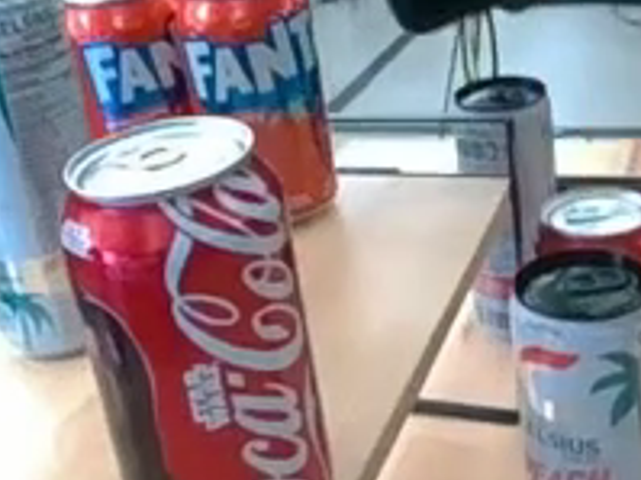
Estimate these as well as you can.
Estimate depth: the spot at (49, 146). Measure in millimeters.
roughly 399 mm
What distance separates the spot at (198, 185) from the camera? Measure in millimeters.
roughly 267 mm
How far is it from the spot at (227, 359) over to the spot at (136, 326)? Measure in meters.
roughly 0.026 m
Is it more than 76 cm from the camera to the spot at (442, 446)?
nope
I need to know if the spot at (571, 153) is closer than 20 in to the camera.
nope
